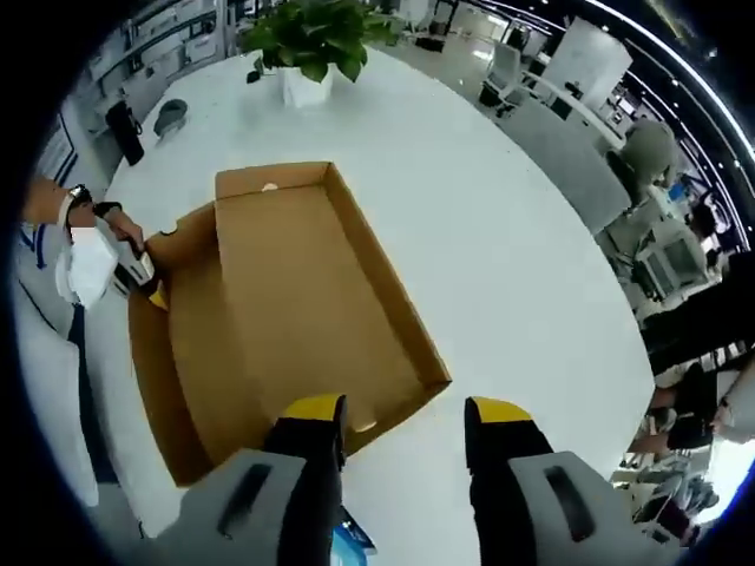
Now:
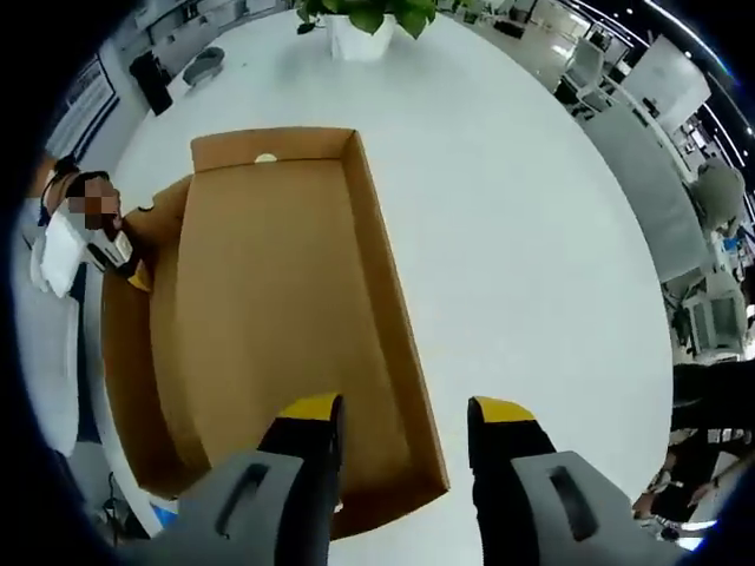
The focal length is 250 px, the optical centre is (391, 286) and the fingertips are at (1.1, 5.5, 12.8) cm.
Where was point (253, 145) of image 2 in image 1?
[259, 177]
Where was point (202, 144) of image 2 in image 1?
[223, 177]
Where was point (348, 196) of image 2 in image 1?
[335, 213]
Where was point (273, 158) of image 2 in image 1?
[274, 187]
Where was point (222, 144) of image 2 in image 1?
[237, 177]
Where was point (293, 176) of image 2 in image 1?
[292, 200]
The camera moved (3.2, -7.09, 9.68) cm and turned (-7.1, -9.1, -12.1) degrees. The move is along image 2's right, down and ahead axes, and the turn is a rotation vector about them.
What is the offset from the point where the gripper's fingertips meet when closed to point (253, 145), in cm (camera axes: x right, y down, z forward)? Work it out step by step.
In image 1: (259, 177)
Lens distortion: too large to triangulate
Estimated depth: about 17.6 cm
Right of the camera: about -12.8 cm
Down from the camera: about -13.0 cm
From the fingertips = (right, down, depth) - fingertips = (-12.8, -13.0, 17.6) - (1.1, 5.5, 12.8) = (-13.9, -18.5, 4.8) cm
Would the fingertips close on that exact spot? no
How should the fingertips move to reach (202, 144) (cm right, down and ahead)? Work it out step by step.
In image 1: (223, 177)
Lens distortion: too large to triangulate
Estimated depth: about 14.7 cm
Right of the camera: about -17.1 cm
Down from the camera: about -12.9 cm
From the fingertips = (right, down, depth) - fingertips = (-17.1, -12.9, 14.7) - (1.1, 5.5, 12.8) = (-18.2, -18.4, 1.9) cm
Would the fingertips close on that exact spot? no
